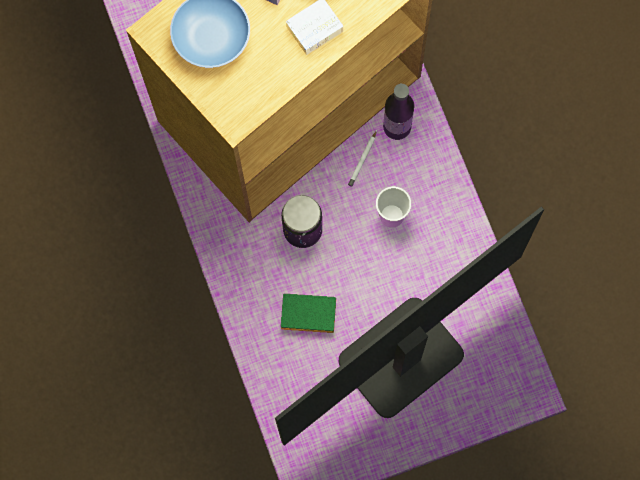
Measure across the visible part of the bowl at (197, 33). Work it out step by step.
Physical size ≈ 14.1 cm
Edge pixels: (170, 33), (249, 33)
Size in the image = 249 − 170 = 79 px
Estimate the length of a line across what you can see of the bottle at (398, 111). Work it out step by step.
Physical size ≈ 5.7 cm
Edge pixels: (385, 110), (413, 113)
Size in the image = √((413 − 385)² + (113 − 110)²) = 28 px
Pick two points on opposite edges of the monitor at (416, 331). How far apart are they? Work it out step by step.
Physical size ≈ 16.8 cm
Edge pixels: (397, 307), (448, 371)
Size in the image = √((448 − 397)² + (371 − 307)²) = 82 px
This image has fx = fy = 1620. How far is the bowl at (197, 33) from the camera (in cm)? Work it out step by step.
Depth = focal length × physical size ÷ size in the image = 1620 × 14.1 ÷ 79 = 289.1 cm
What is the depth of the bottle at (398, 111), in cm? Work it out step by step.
Depth = focal length × physical size ÷ size in the image = 1620 × 5.7 ÷ 28 = 329.8 cm
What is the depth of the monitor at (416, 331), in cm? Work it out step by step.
Depth = focal length × physical size ÷ size in the image = 1620 × 16.8 ÷ 82 = 331.9 cm
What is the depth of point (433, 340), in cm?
331.0
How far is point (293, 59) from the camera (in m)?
2.903
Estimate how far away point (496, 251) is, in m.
2.917
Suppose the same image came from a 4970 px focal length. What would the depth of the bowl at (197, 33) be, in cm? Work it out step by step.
Depth = focal length × physical size ÷ size in the image = 4970 × 14.1 ÷ 79 = 887.1 cm
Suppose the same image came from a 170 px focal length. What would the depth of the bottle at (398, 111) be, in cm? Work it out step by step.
Depth = focal length × physical size ÷ size in the image = 170 × 5.7 ÷ 28 = 34.6 cm
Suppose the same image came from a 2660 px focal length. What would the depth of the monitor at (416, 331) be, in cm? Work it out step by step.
Depth = focal length × physical size ÷ size in the image = 2660 × 16.8 ÷ 82 = 545.0 cm
